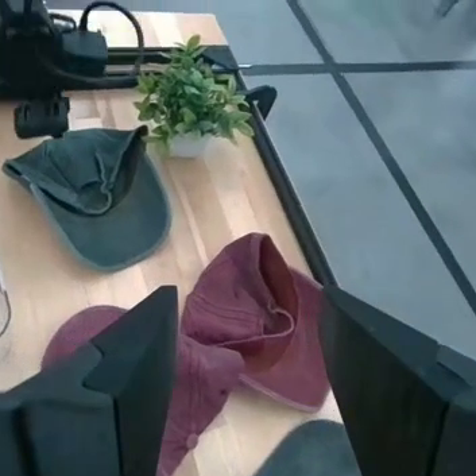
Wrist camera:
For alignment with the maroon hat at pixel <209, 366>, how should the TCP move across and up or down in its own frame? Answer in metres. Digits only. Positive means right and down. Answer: [-0.004, 0.229]
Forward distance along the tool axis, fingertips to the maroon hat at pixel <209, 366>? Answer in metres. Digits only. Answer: 0.287
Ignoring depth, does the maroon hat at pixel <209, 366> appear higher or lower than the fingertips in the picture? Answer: lower
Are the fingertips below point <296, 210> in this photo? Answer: yes
